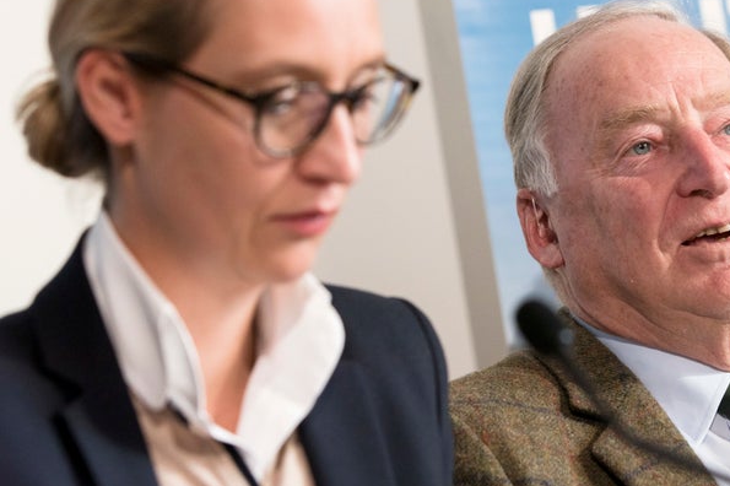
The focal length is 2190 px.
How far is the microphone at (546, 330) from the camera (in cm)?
121.0
